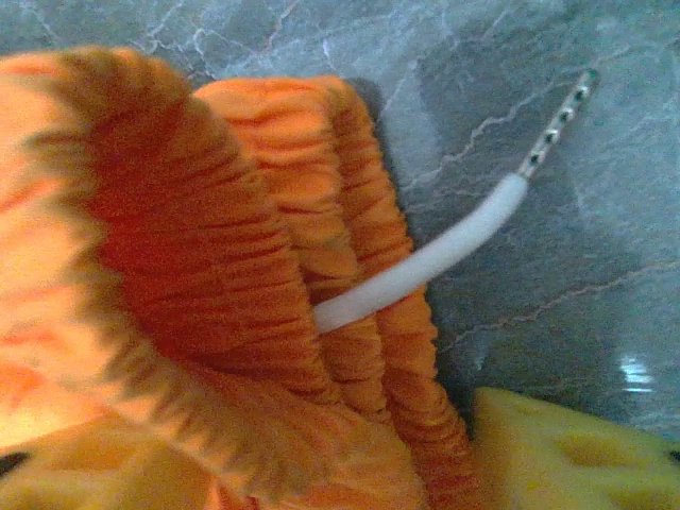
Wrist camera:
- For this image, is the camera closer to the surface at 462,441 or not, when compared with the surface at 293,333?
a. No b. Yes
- a
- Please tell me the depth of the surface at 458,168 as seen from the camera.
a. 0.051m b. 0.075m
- b
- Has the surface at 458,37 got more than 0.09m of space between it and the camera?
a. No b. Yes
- a
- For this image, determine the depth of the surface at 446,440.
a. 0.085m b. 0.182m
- a
